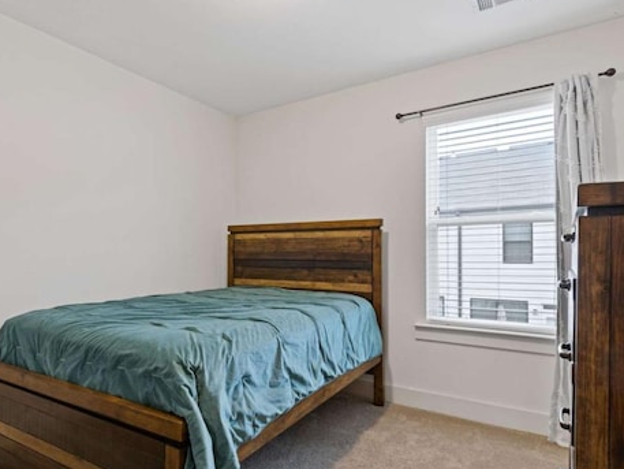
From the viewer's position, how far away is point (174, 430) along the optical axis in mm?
1145

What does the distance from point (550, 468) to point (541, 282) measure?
1003 mm

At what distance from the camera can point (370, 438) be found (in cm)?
235

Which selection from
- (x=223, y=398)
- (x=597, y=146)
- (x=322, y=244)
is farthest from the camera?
(x=322, y=244)

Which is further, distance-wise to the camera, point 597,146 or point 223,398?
point 597,146

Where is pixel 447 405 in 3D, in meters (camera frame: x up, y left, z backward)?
(-1.14, -0.88, -2.81)

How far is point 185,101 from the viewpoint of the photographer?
3.32 metres

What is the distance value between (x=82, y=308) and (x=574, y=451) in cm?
205

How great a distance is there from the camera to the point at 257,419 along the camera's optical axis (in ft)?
4.83

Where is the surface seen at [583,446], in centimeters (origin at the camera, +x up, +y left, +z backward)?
(-43, -54, -89)

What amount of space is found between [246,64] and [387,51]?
927 mm

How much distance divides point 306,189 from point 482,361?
1.78 m

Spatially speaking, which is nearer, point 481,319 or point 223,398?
point 223,398

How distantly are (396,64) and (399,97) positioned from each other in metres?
0.24

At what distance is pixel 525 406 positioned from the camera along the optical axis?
2.59 m

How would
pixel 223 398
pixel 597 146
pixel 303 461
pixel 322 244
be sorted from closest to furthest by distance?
pixel 223 398 < pixel 303 461 < pixel 597 146 < pixel 322 244

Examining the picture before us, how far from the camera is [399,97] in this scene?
10.1ft

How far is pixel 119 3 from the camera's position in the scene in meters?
2.07

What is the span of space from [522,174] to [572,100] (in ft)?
1.51

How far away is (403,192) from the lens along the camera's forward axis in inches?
120

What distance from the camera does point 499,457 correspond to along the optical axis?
7.24 ft

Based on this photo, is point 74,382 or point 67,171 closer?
point 74,382

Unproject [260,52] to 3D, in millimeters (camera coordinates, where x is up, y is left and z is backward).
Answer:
(1170, 348, -2681)
